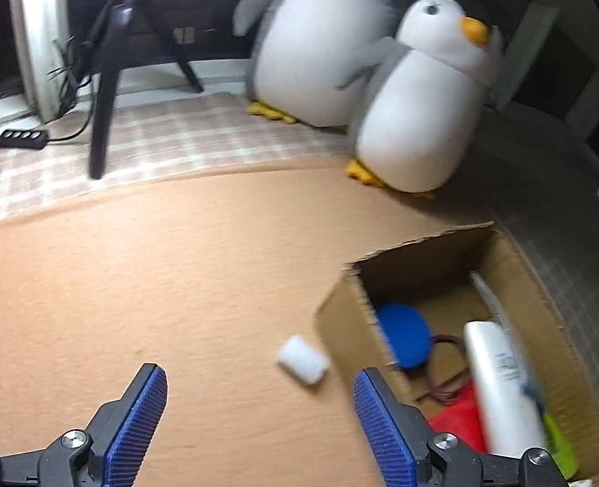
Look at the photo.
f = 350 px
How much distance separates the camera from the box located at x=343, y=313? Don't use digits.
Two hundred eight millimetres
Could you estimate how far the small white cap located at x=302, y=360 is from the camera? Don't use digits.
Two hundred fourteen millimetres
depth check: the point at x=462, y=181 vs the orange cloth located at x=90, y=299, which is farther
The point at x=462, y=181
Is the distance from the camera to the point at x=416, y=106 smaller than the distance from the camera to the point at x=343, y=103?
Yep
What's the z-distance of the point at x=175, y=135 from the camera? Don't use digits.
Three hundred thirty-eight millimetres
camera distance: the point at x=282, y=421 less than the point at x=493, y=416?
Nope
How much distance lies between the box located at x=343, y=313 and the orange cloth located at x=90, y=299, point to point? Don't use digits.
One hundred seventy-one millimetres
